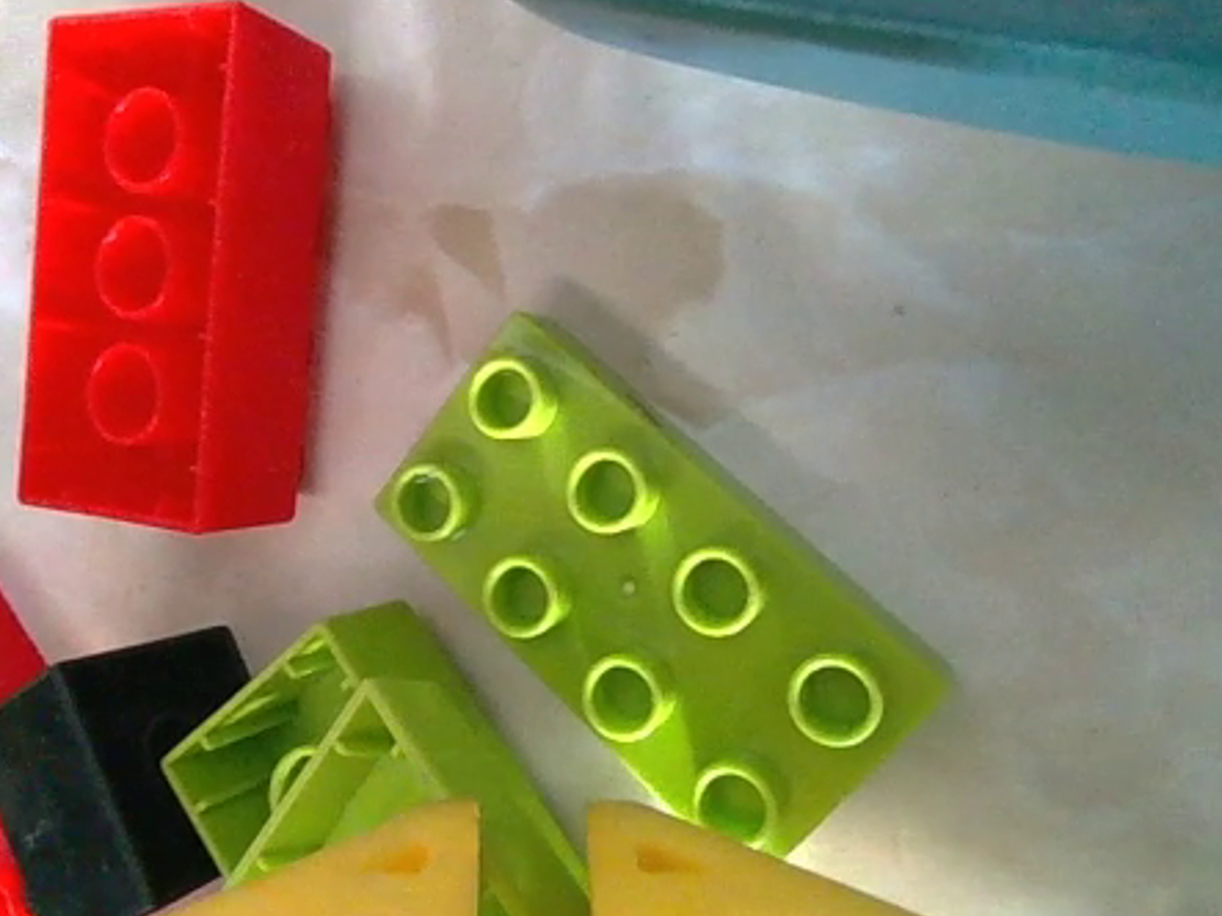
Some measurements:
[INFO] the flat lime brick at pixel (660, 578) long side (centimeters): 6.3
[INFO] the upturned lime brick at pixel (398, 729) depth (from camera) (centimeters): 11.9
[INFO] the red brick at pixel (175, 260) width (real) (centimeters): 3.8
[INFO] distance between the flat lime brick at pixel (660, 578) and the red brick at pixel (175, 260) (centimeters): 7.1
